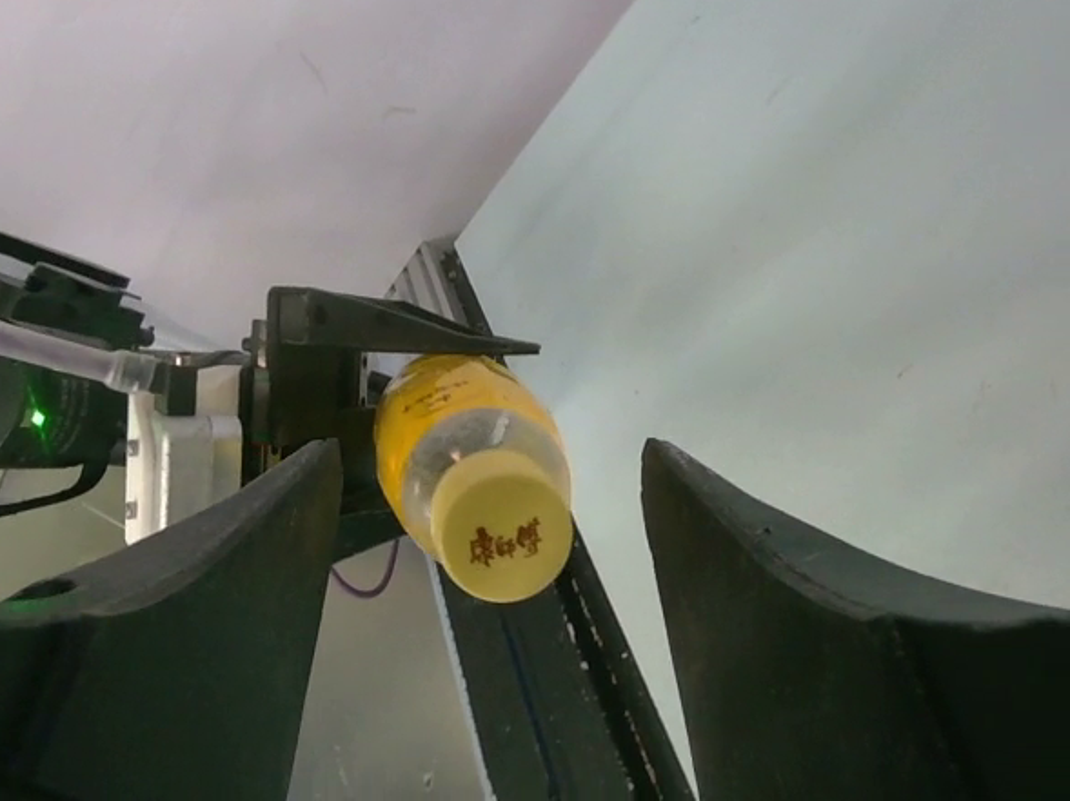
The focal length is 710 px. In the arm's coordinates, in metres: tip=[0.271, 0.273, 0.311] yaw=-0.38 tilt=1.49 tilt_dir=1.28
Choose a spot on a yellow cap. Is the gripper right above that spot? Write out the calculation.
Yellow cap: at (502, 524)
Where the gripper would land: (543, 470)
Offset right in the picture ≈ -0.012 m
Offset up in the picture ≈ -0.009 m
Picture right, in the arm's axes = (cos(yaw), sin(yaw)) = (cos(-0.38), sin(-0.38)) = (0.929, -0.371)
Picture up, in the arm's axes = (-sin(yaw), cos(yaw)) = (0.371, 0.929)
Move = offset right × picture right + offset up × picture up = -0.012 × (0.929, -0.371) + (-0.009) × (0.371, 0.929) = (-0.014, -0.004) m
Target = tip + move = (0.271, 0.273) + (-0.014, -0.004) = (0.257, 0.269) m
Length of the move = √((-0.014)² + (-0.004)²) = 0.015 m
Lined up (within 0.02 m)? 0.015 < 0.02, so yes
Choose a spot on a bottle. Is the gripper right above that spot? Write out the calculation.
Bottle: at (471, 456)
Where the gripper would land: (543, 470)
Offset right in the picture ≈ -0.016 m
Offset up in the picture ≈ 0.007 m
Picture right, in the arm's axes = (cos(yaw), sin(yaw)) = (cos(-0.38), sin(-0.38)) = (0.929, -0.371)
Picture up, in the arm's axes = (-sin(yaw), cos(yaw)) = (0.371, 0.929)
Move = offset right × picture right + offset up × picture up = -0.016 × (0.929, -0.371) + 0.007 × (0.371, 0.929) = (-0.012, 0.012) m
Target = tip + move = (0.271, 0.273) + (-0.012, 0.012) = (0.259, 0.285) m
Length of the move = √((-0.012)² + 0.012²) = 0.017 m
Lined up (within 0.02 m)? 0.017 < 0.02, so yes
